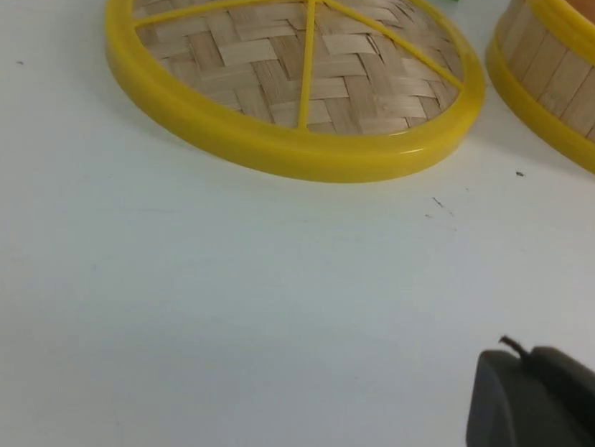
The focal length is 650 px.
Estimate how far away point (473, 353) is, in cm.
25.8
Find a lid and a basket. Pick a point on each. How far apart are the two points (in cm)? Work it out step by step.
Lid: at (298, 75), depth ≈ 32.5 cm
Basket: at (593, 110), depth ≈ 35.2 cm
Offset across the image ≈ 16.1 cm
Depth offset = 35.2 - 32.5 = 2.7 cm
Distance = √(offset across the image² + depth offset²) = √(16.1² + 2.7²) = 16.3 cm
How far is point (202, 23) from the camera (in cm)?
33.9
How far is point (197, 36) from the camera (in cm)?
33.3
